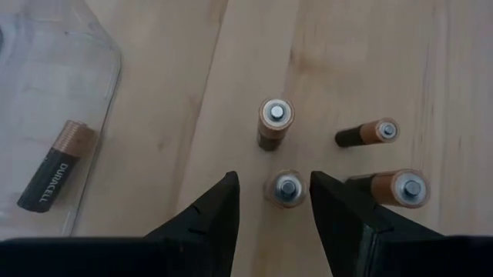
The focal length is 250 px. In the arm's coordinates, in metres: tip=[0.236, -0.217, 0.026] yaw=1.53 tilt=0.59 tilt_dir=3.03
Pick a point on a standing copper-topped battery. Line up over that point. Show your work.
Standing copper-topped battery: at (285, 188)
Where the gripper would land: (271, 184)
Offset right in the image: about 0.002 m
Offset up in the image: about -0.003 m
Image right, in the arm's axes = (cos(yaw), sin(yaw)) = (cos(1.53), sin(1.53)) = (0.041, 0.999)
Image up, in the arm's axes = (-sin(yaw), cos(yaw)) = (-0.999, 0.041)
Move = offset right * image right + offset up * image up = 0.002 * (0.041, 0.999) + (-0.003) * (-0.999, 0.041) = (0.003, 0.002) m
New position = tip + move = (0.236, -0.217) + (0.003, 0.002) = (0.239, -0.215) m
Length of the move = sqrt(0.003^2 + 0.002^2) = 0.004 m
Already lined up (within 0.02 m)? 0.004 < 0.02, so yes
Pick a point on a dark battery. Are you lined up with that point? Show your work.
Dark battery: at (56, 166)
Where the gripper would land: (271, 184)
Offset right in the image: about -0.109 m
Offset up in the image: about 0.010 m
Image right, in the arm's axes = (cos(yaw), sin(yaw)) = (cos(1.53), sin(1.53)) = (0.041, 0.999)
Image up, in the arm's axes = (-sin(yaw), cos(yaw)) = (-0.999, 0.041)
Move = offset right * image right + offset up * image up = -0.109 * (0.041, 0.999) + 0.010 * (-0.999, 0.041) = (-0.014, -0.108) m
New position = tip + move = (0.236, -0.217) + (-0.014, -0.108) = (0.222, -0.325) m
Length of the move = sqrt((-0.014)^2 + (-0.108)^2) = 0.109 m
Lined up (within 0.02 m)? 0.109 >= 0.02, so no
